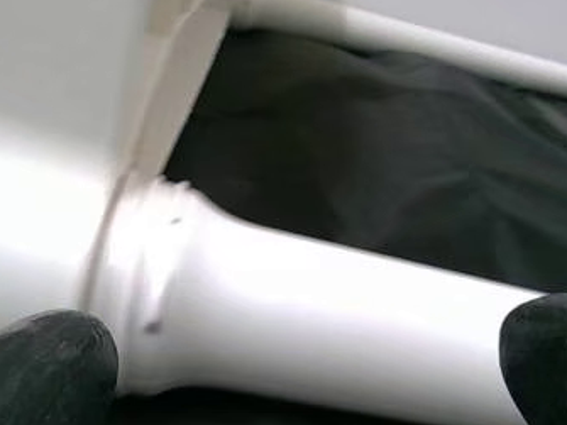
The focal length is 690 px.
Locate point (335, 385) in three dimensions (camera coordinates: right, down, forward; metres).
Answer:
(0.011, 0.035, 0.137)

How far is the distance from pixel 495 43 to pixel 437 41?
0.194ft

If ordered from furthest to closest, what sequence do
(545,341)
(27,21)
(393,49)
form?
(393,49) > (27,21) > (545,341)

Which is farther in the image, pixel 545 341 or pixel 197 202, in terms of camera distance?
pixel 197 202

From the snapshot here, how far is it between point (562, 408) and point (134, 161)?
9.4cm

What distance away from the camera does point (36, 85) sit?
133 mm

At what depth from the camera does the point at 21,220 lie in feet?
0.431

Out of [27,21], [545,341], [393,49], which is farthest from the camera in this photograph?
[393,49]

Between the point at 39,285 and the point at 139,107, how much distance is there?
40 mm

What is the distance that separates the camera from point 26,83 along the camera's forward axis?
0.133 metres

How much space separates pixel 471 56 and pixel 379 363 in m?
0.533

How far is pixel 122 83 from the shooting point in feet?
0.425

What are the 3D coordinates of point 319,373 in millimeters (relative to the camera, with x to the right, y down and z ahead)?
(7, 32, 136)

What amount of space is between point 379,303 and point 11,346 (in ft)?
0.267

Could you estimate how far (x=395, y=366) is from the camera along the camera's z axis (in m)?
0.137

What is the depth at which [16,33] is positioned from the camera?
0.130m

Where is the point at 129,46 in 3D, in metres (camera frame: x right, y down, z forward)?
(-0.029, -0.031, 0.129)

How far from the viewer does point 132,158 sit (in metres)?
0.142

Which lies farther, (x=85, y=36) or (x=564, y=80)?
(x=564, y=80)

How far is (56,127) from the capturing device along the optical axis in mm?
135

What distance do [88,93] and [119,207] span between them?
23mm

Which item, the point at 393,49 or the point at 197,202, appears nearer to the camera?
the point at 197,202

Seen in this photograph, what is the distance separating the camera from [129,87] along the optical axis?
0.427 ft
